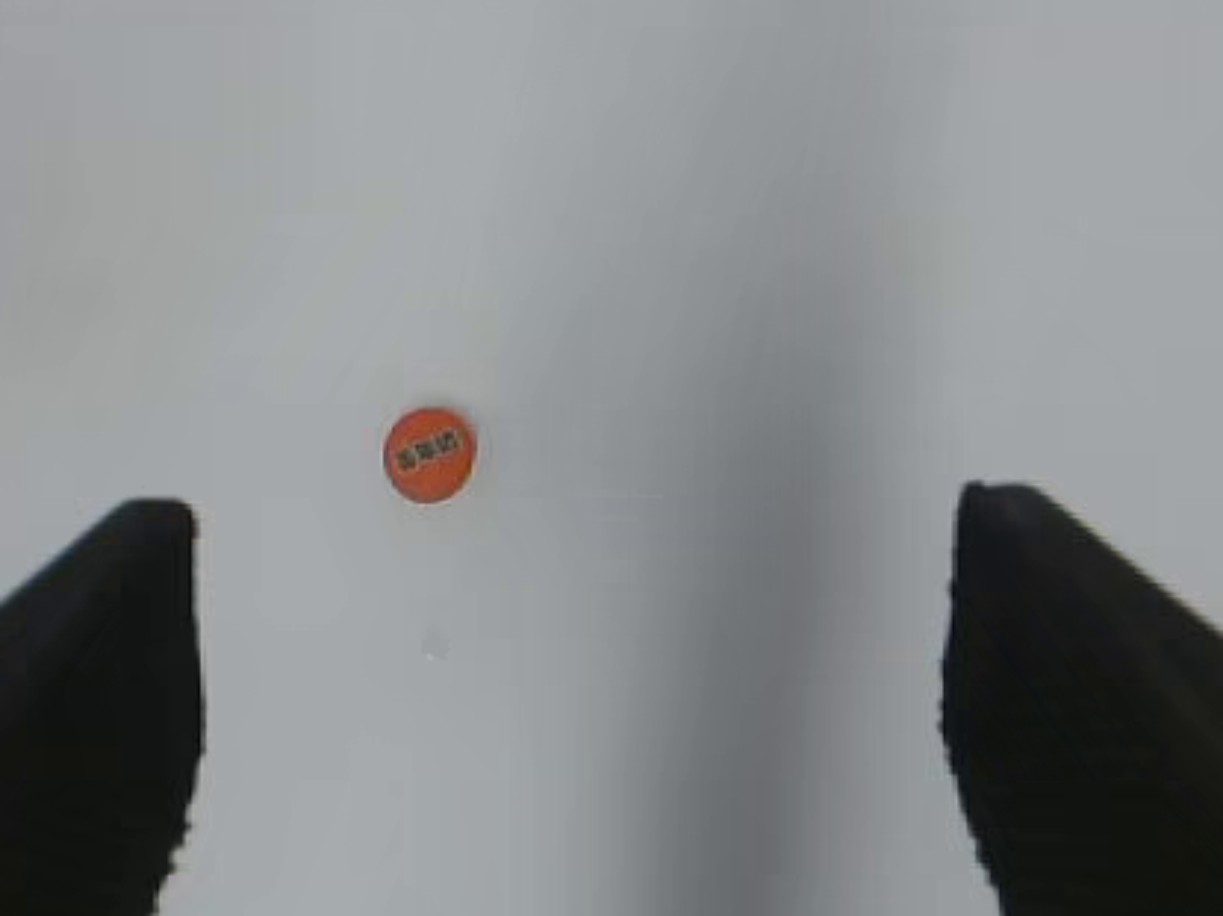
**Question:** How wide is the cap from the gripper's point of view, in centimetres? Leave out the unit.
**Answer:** 2.9

